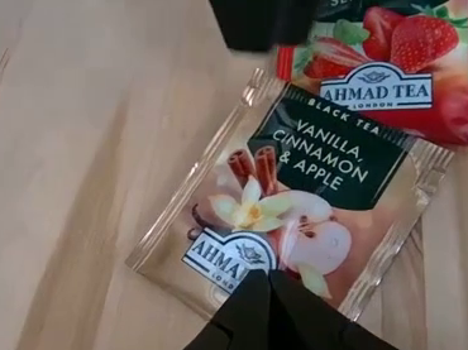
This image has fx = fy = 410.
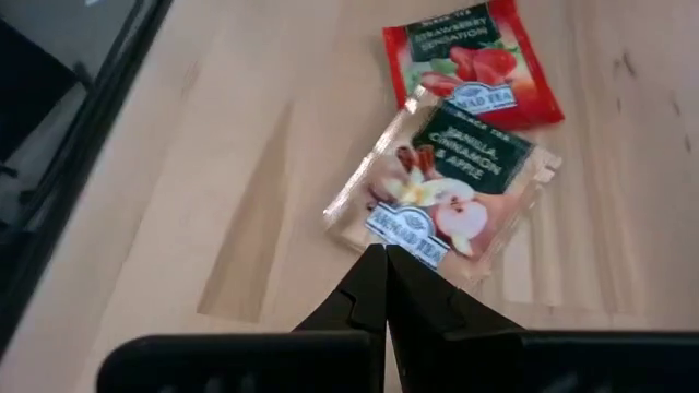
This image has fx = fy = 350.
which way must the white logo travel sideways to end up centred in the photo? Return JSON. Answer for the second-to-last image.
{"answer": "left"}
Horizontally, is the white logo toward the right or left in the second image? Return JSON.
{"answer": "right"}
